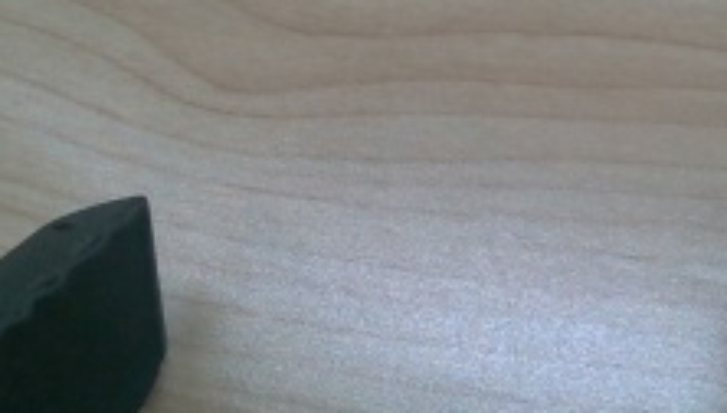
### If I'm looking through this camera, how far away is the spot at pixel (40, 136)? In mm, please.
120

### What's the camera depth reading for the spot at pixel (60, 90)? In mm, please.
124

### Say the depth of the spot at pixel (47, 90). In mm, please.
124

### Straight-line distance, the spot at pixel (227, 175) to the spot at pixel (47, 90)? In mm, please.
36

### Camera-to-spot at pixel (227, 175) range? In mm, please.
114

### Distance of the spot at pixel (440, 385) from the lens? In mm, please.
98

